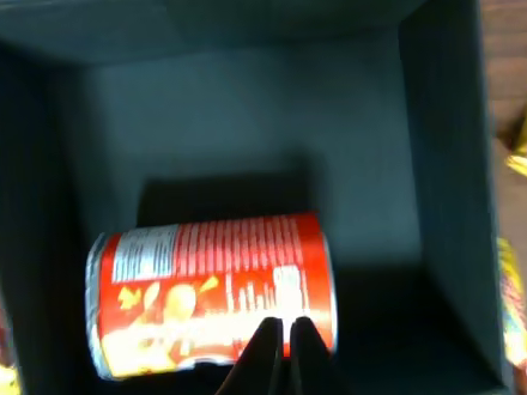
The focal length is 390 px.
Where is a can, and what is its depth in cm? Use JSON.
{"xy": [211, 296], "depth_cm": 15.0}
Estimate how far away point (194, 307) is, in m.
0.149
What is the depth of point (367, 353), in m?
0.210
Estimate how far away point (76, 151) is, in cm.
21.1
